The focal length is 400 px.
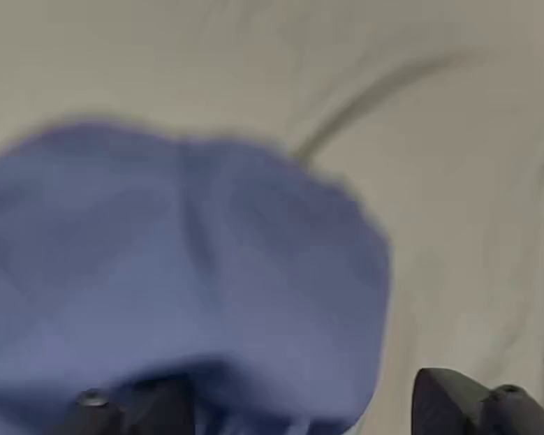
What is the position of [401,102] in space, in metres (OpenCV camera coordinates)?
(0.080, -0.071, 0.229)

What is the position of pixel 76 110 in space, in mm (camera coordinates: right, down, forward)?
(-111, -58, 202)

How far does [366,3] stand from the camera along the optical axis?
270mm

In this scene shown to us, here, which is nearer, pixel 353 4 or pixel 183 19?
pixel 183 19

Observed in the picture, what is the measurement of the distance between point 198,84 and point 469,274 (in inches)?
7.14

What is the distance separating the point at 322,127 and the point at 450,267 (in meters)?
0.10

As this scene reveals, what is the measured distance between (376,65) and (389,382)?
0.19 meters

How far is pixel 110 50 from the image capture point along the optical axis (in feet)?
0.73

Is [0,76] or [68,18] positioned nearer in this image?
[0,76]

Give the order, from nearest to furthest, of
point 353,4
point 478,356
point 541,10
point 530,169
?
point 478,356 → point 530,169 → point 353,4 → point 541,10

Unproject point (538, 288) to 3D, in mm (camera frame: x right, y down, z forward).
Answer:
(148, 41, 187)

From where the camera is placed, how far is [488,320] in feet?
0.58

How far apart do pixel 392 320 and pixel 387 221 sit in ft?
0.17

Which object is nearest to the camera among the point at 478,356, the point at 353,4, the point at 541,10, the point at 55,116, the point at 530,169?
the point at 478,356

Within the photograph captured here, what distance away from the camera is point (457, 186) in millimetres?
209

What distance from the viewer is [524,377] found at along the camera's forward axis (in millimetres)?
165

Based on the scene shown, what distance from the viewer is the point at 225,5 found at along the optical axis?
9.82 inches

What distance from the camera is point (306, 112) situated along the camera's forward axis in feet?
0.71

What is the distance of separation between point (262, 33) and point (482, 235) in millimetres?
184

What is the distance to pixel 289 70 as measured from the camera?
22.9cm

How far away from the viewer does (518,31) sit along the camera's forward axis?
11.41 inches

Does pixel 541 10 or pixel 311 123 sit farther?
pixel 541 10

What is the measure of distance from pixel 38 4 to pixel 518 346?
383mm
